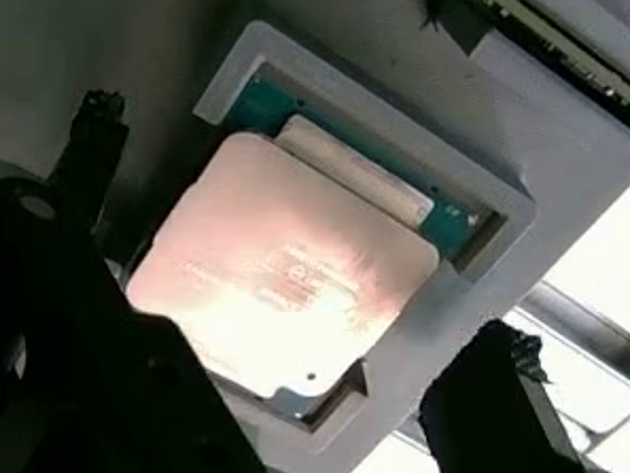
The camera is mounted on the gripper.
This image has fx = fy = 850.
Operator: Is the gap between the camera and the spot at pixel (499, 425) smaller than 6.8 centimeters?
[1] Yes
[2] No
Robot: 2
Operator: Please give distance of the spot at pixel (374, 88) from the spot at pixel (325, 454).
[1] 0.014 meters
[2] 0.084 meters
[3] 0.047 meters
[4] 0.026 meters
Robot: 2
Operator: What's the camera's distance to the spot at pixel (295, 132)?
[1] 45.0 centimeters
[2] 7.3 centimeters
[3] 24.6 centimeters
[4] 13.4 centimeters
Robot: 4
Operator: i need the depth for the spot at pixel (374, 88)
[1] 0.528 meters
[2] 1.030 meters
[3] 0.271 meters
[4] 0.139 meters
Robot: 4
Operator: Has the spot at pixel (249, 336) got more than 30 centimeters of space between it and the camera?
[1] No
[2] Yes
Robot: 1
